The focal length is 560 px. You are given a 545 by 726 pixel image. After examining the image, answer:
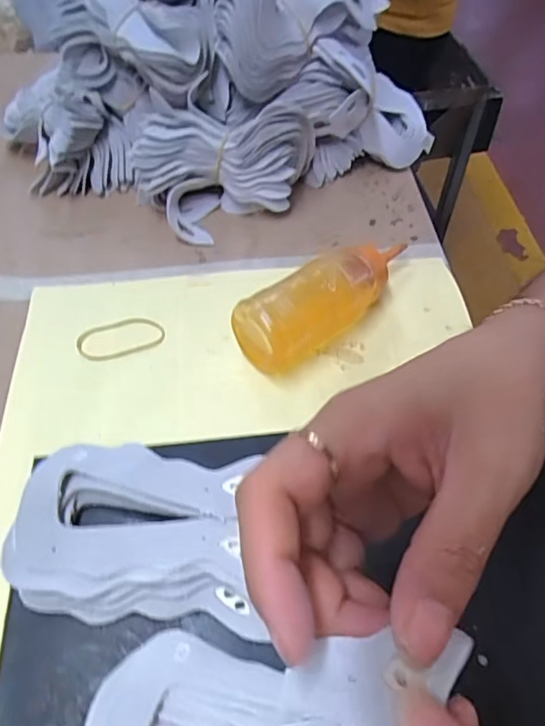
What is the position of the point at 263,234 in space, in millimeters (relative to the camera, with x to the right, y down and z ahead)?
(-7, -104, 450)

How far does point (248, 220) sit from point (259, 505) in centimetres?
35.3

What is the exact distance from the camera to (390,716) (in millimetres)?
136

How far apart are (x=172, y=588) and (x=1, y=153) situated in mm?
440

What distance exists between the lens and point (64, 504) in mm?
282

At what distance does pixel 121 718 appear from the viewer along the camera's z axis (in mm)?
222

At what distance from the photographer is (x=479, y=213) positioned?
4.947ft

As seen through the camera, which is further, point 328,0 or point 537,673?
point 328,0

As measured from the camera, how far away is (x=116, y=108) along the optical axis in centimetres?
47.6

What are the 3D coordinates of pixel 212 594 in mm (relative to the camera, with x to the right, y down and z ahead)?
(-29, 110, 266)

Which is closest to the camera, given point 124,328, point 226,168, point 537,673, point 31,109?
point 537,673

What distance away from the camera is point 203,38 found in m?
0.432

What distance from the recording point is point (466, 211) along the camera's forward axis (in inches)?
58.92

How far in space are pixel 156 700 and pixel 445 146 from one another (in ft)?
3.971

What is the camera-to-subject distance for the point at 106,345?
38.3 centimetres

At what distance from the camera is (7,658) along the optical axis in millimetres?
254

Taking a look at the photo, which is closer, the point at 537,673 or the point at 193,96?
the point at 537,673

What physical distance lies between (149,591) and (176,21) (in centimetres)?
39.5

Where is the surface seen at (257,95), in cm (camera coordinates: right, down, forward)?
(-1.2, -21.5, 44.8)

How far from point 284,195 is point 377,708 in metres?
0.381

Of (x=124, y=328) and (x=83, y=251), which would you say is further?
(x=83, y=251)

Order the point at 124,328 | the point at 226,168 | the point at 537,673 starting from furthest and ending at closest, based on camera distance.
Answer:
the point at 226,168 → the point at 124,328 → the point at 537,673

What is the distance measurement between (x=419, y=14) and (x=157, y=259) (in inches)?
31.64
